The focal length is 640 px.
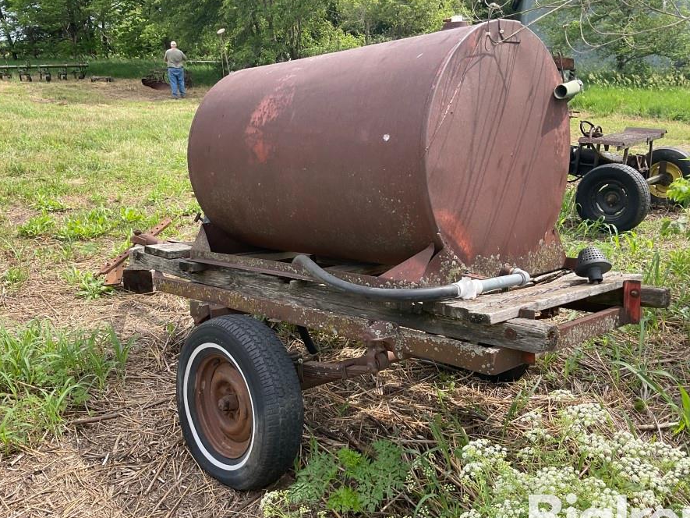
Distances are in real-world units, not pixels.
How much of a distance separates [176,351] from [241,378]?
1493 millimetres

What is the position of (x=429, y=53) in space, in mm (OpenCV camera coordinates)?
(343, -839, 2626)

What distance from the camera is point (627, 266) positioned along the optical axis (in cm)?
474

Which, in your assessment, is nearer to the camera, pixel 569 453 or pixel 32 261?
pixel 569 453

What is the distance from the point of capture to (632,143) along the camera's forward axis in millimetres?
7076

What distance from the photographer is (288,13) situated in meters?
23.9

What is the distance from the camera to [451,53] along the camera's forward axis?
2.56 meters

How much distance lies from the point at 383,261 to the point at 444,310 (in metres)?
0.60

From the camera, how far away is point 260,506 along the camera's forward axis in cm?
271

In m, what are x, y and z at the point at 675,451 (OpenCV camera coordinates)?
(1.11, 0.64, 2.18)

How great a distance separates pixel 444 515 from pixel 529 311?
0.93 metres

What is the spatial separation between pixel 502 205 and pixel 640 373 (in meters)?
1.33

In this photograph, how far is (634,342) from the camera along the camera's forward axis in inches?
153

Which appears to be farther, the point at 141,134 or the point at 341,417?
the point at 141,134

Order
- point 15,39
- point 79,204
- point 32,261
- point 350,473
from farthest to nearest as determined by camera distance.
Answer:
point 15,39 → point 79,204 → point 32,261 → point 350,473

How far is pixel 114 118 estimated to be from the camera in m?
13.8

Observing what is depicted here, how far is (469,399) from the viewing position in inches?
138

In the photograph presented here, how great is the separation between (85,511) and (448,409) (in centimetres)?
185

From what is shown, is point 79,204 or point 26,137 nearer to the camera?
point 79,204

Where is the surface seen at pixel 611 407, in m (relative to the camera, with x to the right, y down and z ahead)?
(1.40, 0.78, 3.41)

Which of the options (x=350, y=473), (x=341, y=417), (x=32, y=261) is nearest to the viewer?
(x=350, y=473)

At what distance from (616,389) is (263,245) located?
6.85 ft

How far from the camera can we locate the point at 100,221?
21.6ft
